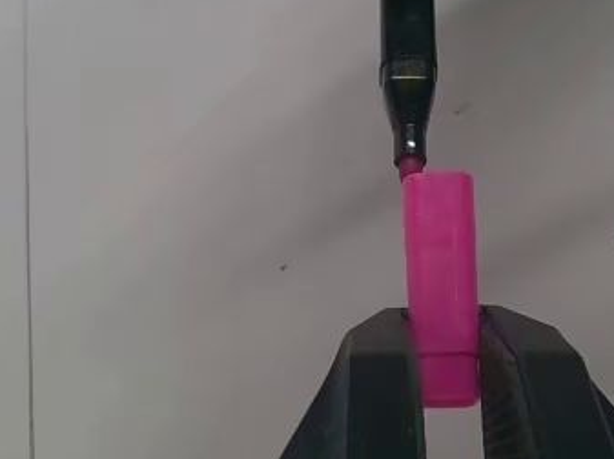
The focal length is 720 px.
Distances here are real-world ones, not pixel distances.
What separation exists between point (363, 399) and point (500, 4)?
207 millimetres

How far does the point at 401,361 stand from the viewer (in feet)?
0.256

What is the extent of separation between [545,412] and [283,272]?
18.1 centimetres

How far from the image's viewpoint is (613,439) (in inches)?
2.58

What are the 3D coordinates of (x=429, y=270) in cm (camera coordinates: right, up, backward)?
(1.7, -0.6, -9.8)

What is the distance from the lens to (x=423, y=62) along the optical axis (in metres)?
0.120

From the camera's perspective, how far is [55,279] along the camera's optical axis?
0.325 metres

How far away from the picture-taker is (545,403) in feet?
0.226

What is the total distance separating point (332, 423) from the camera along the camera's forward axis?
72 millimetres

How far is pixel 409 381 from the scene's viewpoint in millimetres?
75

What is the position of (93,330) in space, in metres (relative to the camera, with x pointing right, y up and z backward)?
(-0.084, -0.041, -0.293)

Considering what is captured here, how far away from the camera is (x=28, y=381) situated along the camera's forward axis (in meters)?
0.301

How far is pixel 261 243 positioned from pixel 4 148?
0.226 metres

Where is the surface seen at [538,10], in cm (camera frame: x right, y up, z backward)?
(7.7, 7.3, -23.6)

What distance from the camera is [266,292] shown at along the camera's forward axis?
24.6 centimetres
